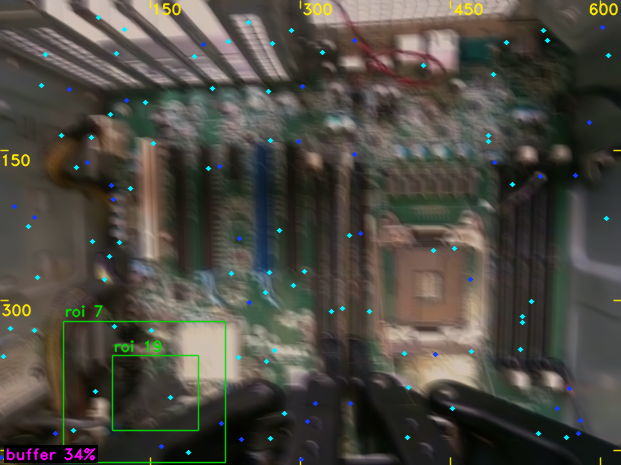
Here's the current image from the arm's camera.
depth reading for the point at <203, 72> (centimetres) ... 25.0
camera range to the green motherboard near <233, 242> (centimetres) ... 28.1
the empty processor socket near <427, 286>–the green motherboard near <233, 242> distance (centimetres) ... 14.2
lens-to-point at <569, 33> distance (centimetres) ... 19.6
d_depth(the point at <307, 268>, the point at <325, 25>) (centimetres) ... 4.9
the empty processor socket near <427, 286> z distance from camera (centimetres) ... 26.7
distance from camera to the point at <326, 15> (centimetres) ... 21.5
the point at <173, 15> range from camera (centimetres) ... 17.5
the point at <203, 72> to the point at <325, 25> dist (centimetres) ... 8.5
